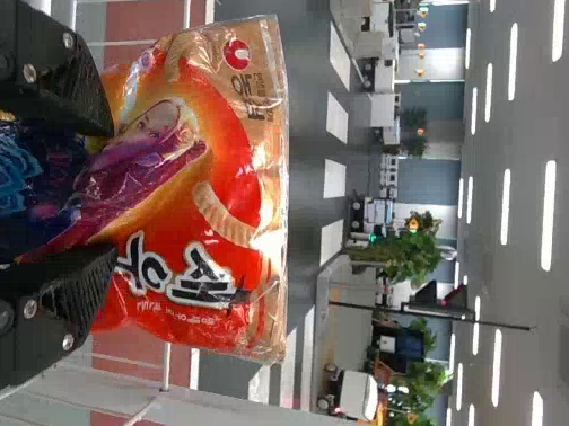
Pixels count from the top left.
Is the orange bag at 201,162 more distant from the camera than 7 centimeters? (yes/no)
yes
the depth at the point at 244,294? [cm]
16.8 centimeters
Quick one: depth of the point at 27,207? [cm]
15.6 centimeters
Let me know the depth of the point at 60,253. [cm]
15.3 centimeters
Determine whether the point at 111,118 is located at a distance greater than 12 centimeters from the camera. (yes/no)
yes
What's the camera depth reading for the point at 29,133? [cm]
15.8 centimeters
